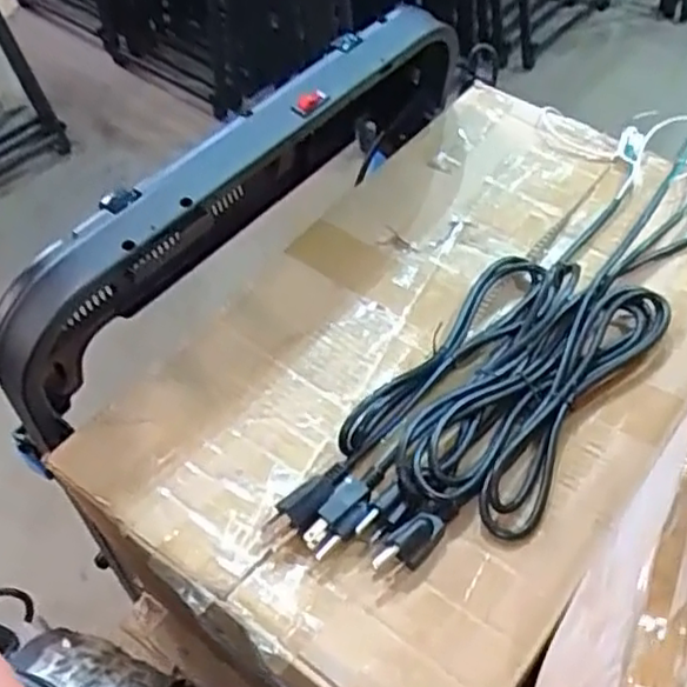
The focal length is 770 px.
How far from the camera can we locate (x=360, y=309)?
620mm

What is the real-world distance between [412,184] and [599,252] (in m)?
0.180

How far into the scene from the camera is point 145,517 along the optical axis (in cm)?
51.9

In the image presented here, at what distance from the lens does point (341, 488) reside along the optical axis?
50.0cm

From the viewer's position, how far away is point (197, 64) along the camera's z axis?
238.3cm

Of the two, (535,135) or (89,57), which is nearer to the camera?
(535,135)

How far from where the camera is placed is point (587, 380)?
0.556m

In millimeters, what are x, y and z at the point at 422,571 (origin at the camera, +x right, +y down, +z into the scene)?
(51, 146, 490)

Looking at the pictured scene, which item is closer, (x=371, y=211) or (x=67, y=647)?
(x=67, y=647)

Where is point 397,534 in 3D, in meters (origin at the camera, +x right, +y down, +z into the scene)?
(0.035, 0.124, 0.496)

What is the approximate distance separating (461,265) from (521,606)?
0.292 metres

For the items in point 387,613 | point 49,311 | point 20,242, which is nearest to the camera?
point 387,613

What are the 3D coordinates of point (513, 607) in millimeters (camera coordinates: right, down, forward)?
(105, 164, 468)

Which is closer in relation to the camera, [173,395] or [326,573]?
[326,573]

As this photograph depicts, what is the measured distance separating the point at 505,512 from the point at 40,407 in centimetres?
32.8

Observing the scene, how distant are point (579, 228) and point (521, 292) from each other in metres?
0.082

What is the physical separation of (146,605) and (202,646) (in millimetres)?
71

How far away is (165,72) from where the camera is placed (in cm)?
241.2

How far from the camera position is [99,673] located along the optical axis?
533mm

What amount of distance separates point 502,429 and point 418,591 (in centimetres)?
13.1

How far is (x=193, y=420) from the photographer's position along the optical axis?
1.845 feet

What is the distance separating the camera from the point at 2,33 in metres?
2.128

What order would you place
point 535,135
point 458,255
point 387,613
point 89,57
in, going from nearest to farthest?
1. point 387,613
2. point 458,255
3. point 535,135
4. point 89,57
